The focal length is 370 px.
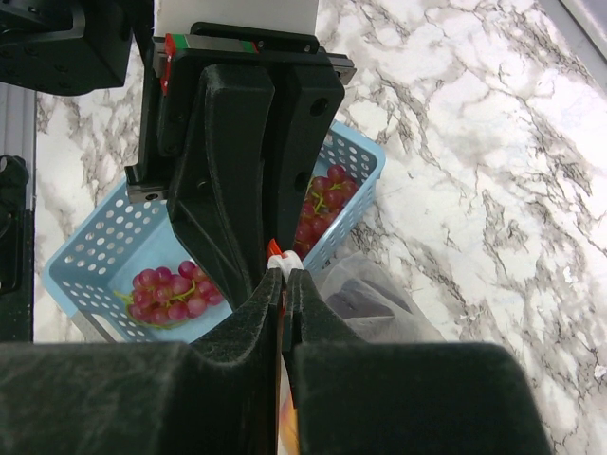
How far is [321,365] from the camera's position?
0.108 feet

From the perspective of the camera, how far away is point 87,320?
1.092 ft

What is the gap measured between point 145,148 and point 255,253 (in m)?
0.07

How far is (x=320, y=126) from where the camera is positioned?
14.3 cm

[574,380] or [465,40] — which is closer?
[574,380]

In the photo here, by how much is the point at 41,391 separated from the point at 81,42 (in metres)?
0.20

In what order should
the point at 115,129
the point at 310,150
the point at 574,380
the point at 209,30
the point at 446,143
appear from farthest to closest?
the point at 115,129 → the point at 446,143 → the point at 574,380 → the point at 310,150 → the point at 209,30

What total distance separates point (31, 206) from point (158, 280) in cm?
26.7

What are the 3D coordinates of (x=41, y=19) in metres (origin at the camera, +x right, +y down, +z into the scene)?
(-0.124, -0.098, 0.173)

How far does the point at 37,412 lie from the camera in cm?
3.0

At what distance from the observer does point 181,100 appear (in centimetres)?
12.7

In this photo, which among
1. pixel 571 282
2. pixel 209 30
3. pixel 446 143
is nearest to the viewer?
pixel 209 30

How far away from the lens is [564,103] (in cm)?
41.2

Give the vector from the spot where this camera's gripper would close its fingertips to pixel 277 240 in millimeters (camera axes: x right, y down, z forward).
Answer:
(-5, -14, 12)

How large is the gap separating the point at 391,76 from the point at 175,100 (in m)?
0.40

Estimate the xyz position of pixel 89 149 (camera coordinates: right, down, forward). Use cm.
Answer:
(-29.8, -11.1, 51.1)

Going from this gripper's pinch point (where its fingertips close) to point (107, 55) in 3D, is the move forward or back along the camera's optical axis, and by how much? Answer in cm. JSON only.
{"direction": "forward", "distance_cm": 4.2}

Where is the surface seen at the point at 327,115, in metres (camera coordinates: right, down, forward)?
(0.009, -0.043, 0.142)

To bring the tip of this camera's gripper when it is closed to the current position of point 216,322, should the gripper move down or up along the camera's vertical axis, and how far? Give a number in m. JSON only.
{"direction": "down", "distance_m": 0.080}

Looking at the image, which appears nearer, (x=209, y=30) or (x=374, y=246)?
(x=209, y=30)

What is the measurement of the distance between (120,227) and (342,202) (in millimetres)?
241

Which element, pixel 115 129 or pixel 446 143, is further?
pixel 115 129

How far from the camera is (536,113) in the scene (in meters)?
0.41

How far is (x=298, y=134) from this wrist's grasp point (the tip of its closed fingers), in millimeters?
55

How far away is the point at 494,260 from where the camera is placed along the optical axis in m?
0.37

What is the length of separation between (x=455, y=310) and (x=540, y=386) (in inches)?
3.66

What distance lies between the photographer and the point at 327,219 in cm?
37.7
